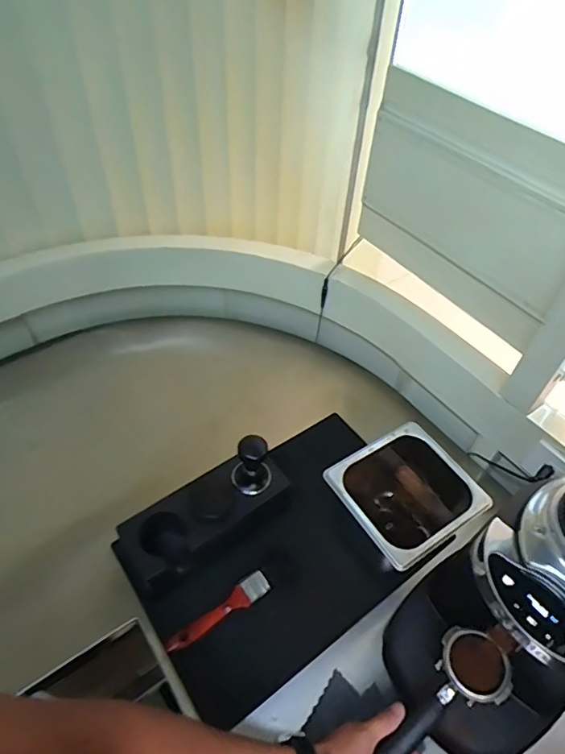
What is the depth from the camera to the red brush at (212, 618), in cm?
69.5
